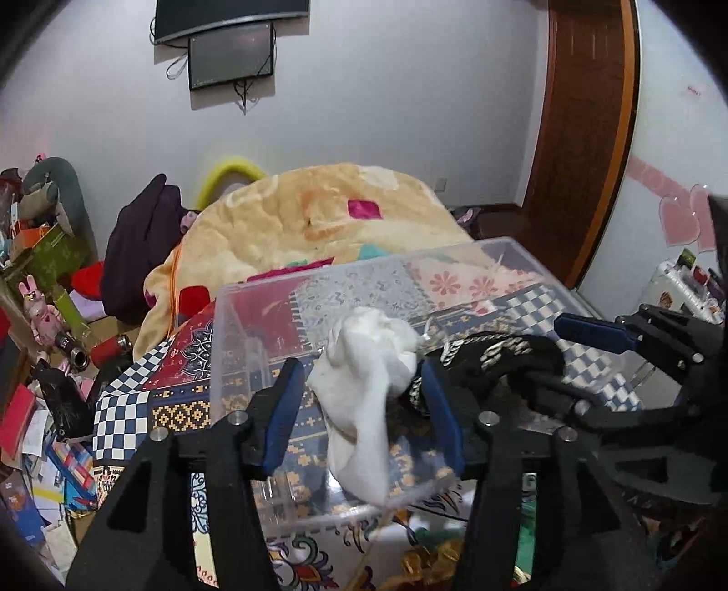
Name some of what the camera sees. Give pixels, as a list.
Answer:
- clear plastic bin (455, 268)
- white sock (364, 387)
- patchwork bedspread (128, 414)

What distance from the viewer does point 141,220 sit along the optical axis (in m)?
0.562

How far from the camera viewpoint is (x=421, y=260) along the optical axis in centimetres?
22.3

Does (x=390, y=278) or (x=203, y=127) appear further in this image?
(x=203, y=127)

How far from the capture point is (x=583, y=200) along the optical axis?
143.1 centimetres

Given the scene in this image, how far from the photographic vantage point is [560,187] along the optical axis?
5.251 feet

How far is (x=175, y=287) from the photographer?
0.483 metres

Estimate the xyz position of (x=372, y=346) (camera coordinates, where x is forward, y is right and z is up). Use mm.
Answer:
(138, 4, -27)

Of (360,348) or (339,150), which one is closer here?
(360,348)

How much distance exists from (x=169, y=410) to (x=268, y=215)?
541 millimetres

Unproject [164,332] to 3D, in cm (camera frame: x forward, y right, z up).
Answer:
(40.9, -36.3, -7.1)

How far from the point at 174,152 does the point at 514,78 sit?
2200mm

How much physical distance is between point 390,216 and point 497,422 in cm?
65.6

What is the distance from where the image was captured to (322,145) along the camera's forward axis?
1.315m

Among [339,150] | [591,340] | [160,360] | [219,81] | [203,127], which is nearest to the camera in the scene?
[591,340]

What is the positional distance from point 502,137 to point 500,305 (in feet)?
6.520

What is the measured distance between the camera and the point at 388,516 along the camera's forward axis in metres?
0.136

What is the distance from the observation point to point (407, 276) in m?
0.228
